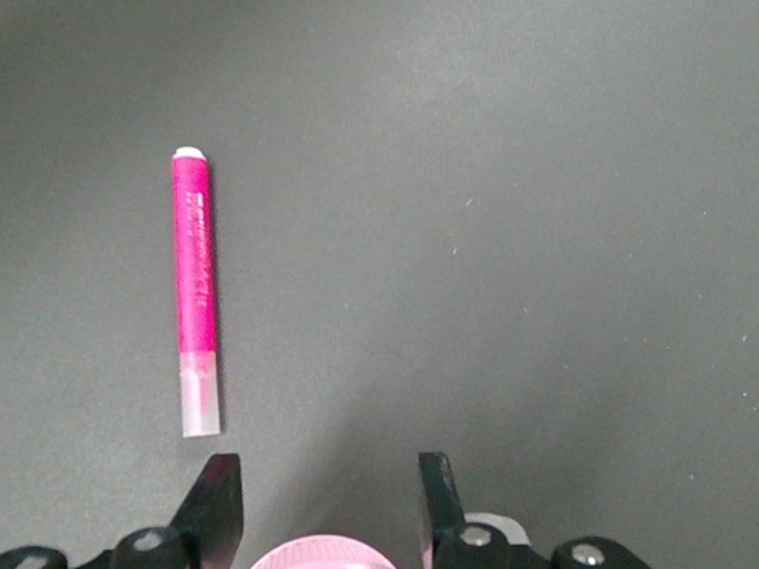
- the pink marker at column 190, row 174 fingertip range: 7.2 inches
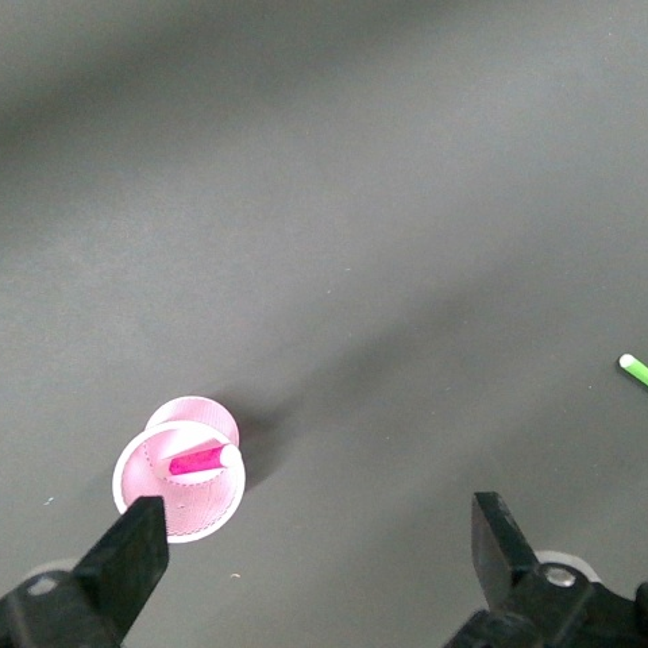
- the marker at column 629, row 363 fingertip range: 17.1 inches
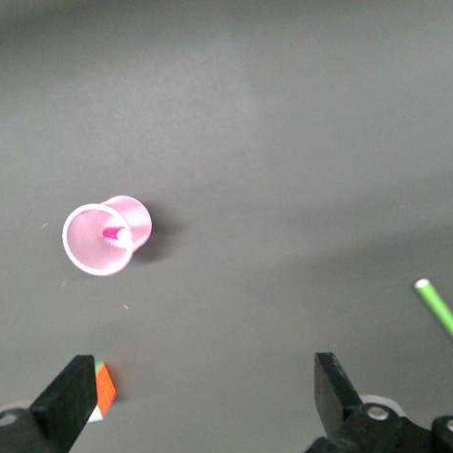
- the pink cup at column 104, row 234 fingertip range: 16.2 inches
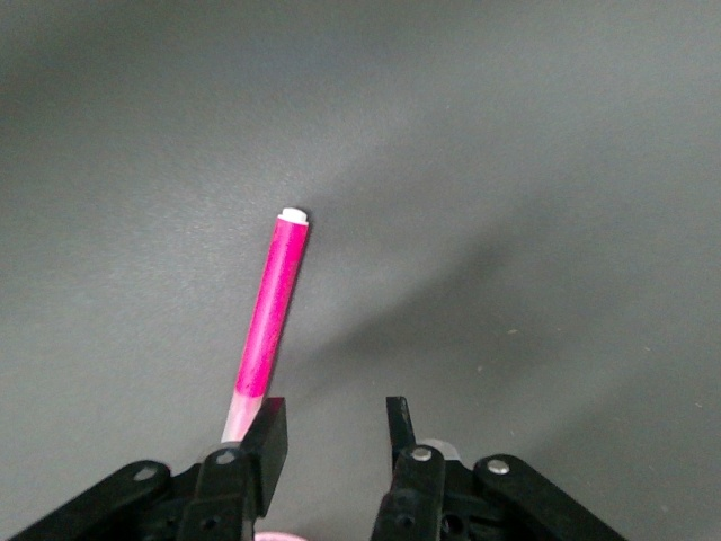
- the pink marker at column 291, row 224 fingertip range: 4.0 inches
